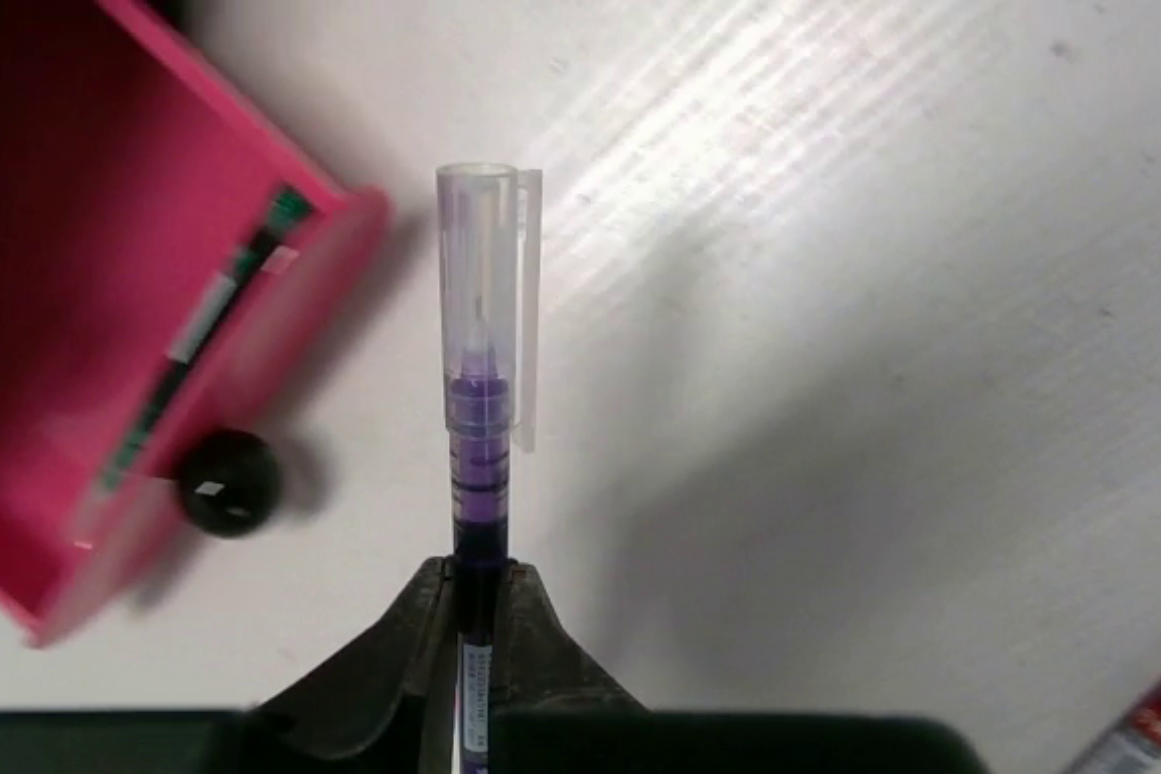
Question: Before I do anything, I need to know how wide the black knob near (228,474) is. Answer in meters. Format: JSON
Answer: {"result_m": 0.029}

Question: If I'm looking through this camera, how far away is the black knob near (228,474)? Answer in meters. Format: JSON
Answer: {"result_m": 0.209}

